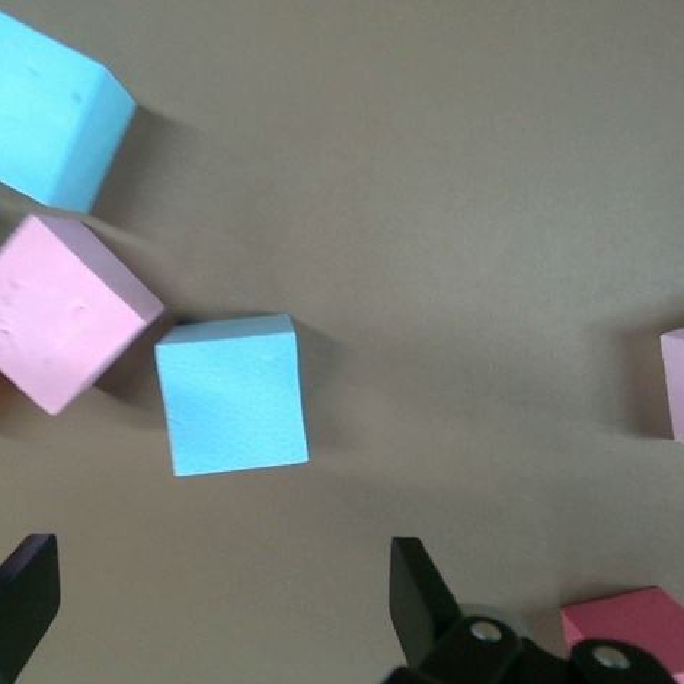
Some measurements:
What's the lateral misalignment of the light blue block located at (x=16, y=105) relative to the jaws?
Answer: Left 9 centimetres.
The pink block located at (x=53, y=309): how do the jaws need to move on all three axes to get there?
Answer: Left 8 centimetres, up 7 centimetres, forward 8 centimetres.
For pointing straight at the light blue block located at (x=16, y=105), is the needed shift up or down in the camera frame?
Answer: Up.
